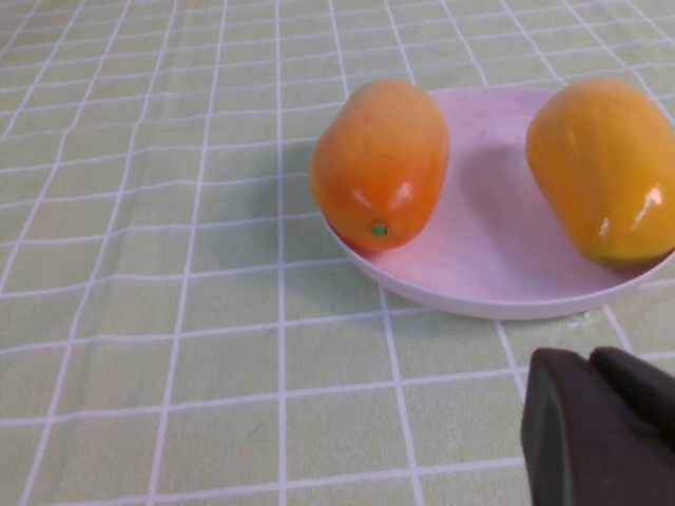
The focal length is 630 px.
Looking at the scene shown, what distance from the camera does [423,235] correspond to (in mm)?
327

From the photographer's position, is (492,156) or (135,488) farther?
(492,156)

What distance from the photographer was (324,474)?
236mm

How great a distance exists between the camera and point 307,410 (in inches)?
10.15

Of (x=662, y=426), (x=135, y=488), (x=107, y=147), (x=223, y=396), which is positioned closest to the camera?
(x=662, y=426)

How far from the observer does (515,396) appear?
254 mm

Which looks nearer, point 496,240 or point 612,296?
point 612,296

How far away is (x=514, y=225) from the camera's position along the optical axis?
32.8 cm

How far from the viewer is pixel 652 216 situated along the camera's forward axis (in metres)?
0.27

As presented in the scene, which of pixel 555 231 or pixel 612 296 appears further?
pixel 555 231

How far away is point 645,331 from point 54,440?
249 millimetres

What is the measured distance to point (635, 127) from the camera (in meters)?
0.29

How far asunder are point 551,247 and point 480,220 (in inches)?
1.51

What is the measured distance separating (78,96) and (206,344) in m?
0.29

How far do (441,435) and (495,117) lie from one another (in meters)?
0.23

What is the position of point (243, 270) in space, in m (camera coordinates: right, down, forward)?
(-0.046, 0.004, 0.323)

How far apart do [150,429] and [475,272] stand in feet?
0.53

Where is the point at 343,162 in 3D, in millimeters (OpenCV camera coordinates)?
(5, -46, 293)

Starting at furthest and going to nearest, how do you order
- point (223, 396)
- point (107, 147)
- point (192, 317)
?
point (107, 147), point (192, 317), point (223, 396)

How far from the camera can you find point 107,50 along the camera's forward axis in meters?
0.54

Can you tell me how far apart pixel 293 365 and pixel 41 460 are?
0.10 metres

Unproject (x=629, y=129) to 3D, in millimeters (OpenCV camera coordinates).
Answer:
(132, -59, 287)

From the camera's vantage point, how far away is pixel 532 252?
0.31 m
